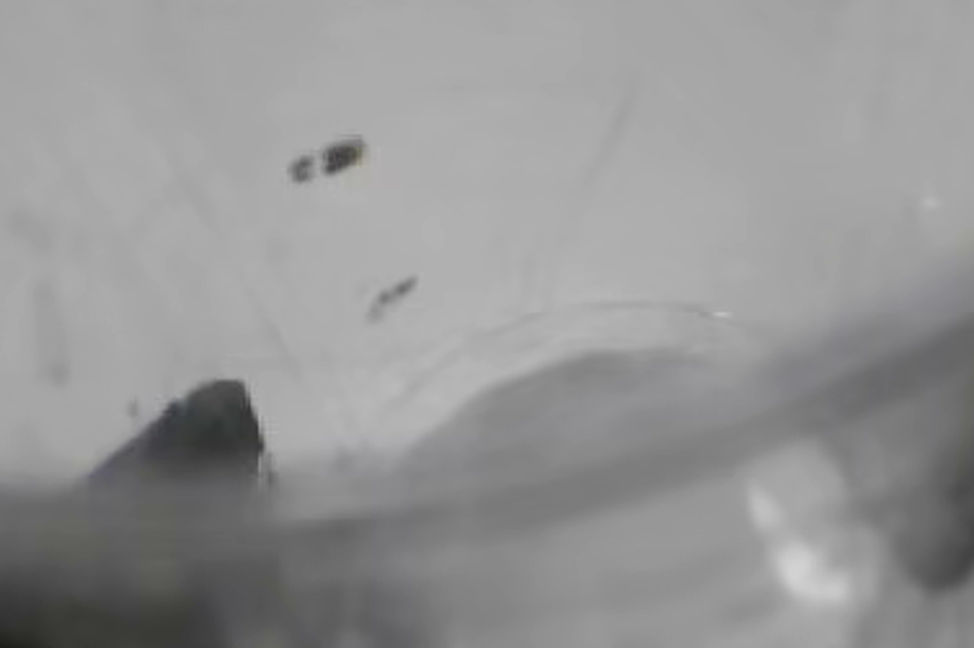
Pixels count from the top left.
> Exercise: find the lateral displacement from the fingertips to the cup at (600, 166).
left 0.4cm
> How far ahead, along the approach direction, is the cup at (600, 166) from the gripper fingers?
about 4.0cm
